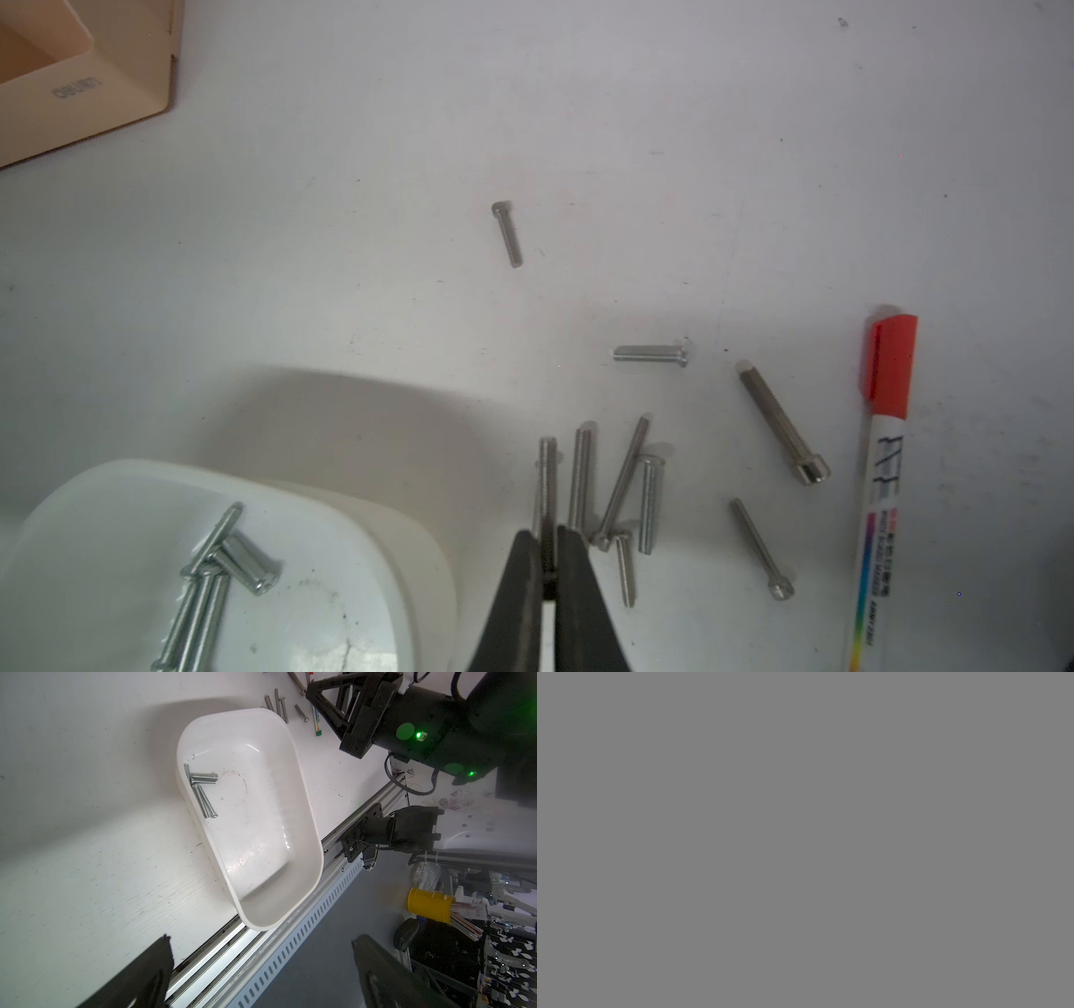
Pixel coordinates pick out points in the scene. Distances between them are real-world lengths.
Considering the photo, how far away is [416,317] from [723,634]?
0.627 ft

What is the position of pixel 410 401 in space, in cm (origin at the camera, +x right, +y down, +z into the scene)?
(-6.3, 3.0, 19.7)

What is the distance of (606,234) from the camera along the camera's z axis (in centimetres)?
20.6

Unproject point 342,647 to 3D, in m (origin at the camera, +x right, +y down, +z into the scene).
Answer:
(-0.085, 0.128, 0.172)

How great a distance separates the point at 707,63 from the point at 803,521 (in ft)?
0.755

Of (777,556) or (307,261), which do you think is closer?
(777,556)

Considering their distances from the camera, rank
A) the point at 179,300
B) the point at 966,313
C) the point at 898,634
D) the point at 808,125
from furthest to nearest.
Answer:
the point at 179,300 → the point at 808,125 → the point at 966,313 → the point at 898,634

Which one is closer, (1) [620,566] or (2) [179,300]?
(1) [620,566]

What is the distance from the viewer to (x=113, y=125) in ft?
0.898

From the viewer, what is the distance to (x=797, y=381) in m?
0.175

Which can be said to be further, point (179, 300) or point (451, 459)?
point (179, 300)

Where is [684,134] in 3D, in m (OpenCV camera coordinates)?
(0.083, -0.105, 0.216)

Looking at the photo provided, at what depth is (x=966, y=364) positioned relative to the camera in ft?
0.551

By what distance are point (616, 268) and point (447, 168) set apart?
11.7 centimetres

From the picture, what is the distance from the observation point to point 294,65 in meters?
0.272

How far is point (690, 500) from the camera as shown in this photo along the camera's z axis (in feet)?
0.555

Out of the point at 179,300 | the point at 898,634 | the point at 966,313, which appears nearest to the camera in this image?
the point at 898,634

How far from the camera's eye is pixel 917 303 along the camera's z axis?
0.177 metres

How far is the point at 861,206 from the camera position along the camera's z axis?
19.2cm

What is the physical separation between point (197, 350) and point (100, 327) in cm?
7.3

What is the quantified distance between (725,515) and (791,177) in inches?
6.31

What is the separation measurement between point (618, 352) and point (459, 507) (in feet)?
0.331

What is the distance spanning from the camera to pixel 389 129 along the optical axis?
245mm
